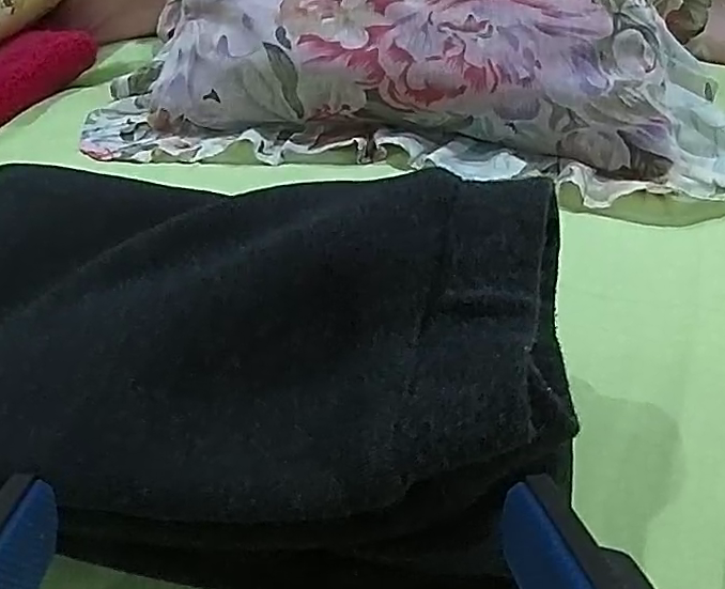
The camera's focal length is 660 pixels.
Query: At what distance from the camera does the spot at [172, 80] appear, in cm? A rough figure will do. Just the number.
Result: 46
Query: Would you say the spot at [156, 14] sits under 40 centimetres away from the camera?
Result: No
Query: Looking from the camera, how much further away is the spot at [313, 14] than the spot at [400, 272], in cm? A rough figure will do. Just the number.
Result: 23
Query: I need to know which is nearer the camera, the spot at [15, 75] or the spot at [21, 545].
Result: spot at [21, 545]
